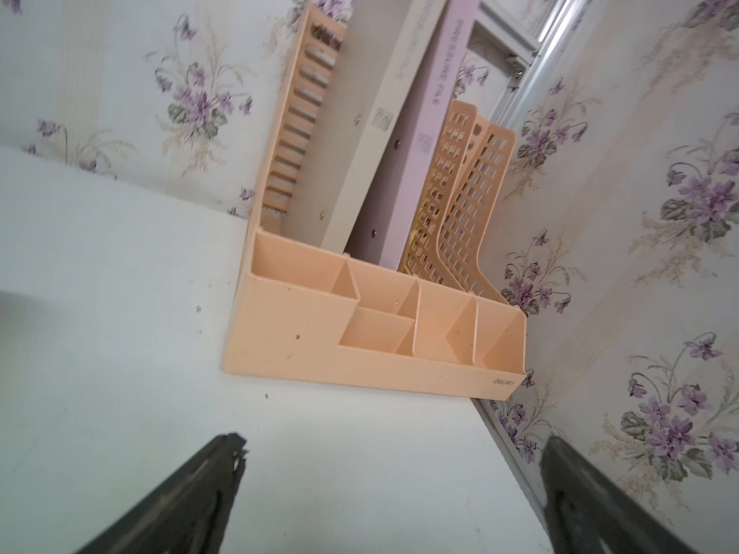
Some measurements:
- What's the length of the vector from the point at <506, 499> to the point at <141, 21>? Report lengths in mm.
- The distance from the point at <506, 499> to the point at <141, 21> is 612 millimeters.
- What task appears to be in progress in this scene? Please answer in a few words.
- Possibly organising files on a desk.
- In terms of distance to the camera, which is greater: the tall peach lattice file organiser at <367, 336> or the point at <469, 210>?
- Between the tall peach lattice file organiser at <367, 336> and the point at <469, 210>, the greater distance from the camera belongs to the point at <469, 210>.
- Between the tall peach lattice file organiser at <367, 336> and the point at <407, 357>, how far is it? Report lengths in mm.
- The straight-line distance between the point at <407, 357> and the tall peach lattice file organiser at <367, 336> is 43 millimeters.
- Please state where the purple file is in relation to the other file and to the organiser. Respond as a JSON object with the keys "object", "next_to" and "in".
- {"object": "purple file", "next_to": "off-white file", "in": "peach organiser"}
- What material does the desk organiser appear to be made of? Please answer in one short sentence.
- The desk organiser appears to be made of plastic.
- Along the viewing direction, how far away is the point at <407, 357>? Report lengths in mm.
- The distance between the lens and the point at <407, 357> is 289 millimeters.
